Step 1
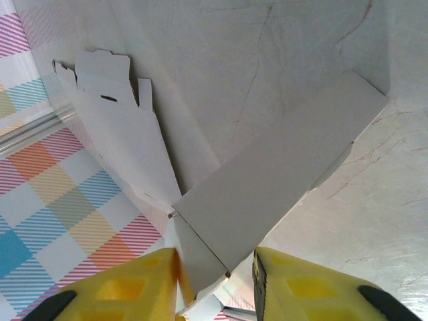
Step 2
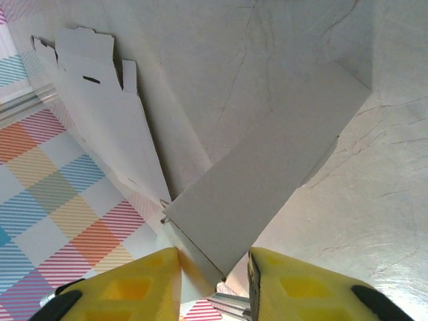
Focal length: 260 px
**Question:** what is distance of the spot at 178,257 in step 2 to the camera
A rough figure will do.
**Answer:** Roughly 0.08 m.

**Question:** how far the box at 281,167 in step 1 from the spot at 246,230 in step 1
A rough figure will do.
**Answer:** It's about 0.03 m.

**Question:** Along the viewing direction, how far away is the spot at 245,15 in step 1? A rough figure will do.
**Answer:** Its depth is about 0.17 m.

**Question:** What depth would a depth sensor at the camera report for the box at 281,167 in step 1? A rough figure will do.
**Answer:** I'd say 0.10 m.

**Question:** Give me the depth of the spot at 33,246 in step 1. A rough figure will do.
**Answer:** It's 0.64 m away.

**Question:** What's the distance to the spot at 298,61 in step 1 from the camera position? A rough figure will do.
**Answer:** Roughly 0.16 m from the viewpoint.

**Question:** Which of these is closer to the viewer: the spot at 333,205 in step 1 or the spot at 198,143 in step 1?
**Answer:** The spot at 333,205 in step 1.

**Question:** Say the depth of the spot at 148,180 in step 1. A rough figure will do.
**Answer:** Roughly 0.43 m.

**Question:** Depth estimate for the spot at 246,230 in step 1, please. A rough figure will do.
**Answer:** Looks like 0.09 m.

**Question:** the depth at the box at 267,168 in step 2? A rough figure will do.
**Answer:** About 0.10 m.

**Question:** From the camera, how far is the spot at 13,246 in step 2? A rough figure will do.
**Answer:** Close to 0.61 m.

